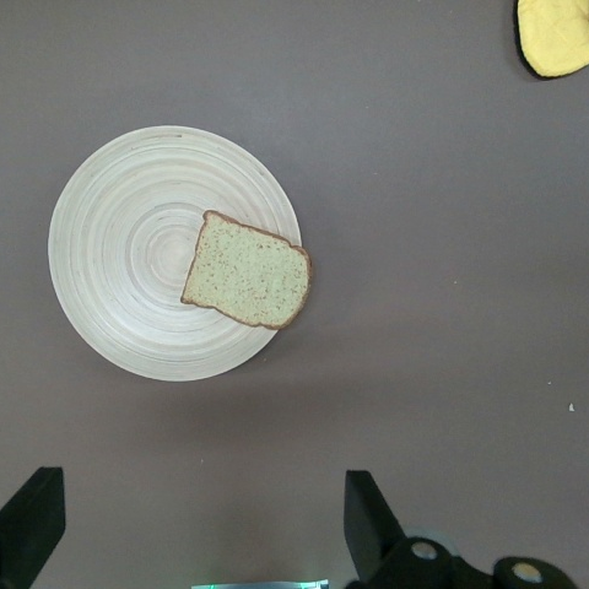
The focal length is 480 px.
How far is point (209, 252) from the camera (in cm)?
55.7
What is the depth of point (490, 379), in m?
0.599
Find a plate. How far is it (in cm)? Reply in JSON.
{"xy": [128, 215], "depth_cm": 57.2}
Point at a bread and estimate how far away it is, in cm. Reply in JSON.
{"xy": [248, 273], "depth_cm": 54.5}
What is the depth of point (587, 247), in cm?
56.5
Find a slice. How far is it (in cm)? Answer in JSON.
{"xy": [561, 39], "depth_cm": 51.3}
